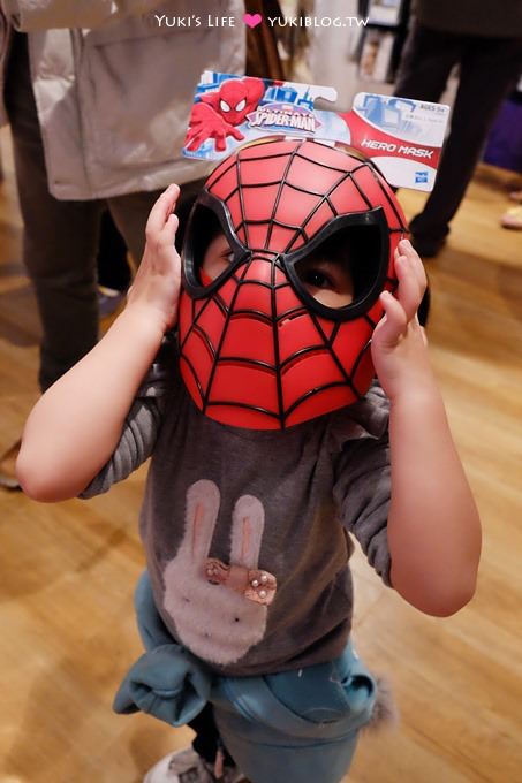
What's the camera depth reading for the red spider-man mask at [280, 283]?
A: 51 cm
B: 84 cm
B
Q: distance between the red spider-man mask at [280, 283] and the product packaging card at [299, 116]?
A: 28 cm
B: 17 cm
B
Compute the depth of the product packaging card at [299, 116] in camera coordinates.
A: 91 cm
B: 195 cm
A
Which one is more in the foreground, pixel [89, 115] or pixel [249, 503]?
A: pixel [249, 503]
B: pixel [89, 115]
A
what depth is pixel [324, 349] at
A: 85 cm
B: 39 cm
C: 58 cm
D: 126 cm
A
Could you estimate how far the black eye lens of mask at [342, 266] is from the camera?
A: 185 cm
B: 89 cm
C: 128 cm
B
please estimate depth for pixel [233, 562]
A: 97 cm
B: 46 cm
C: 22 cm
A
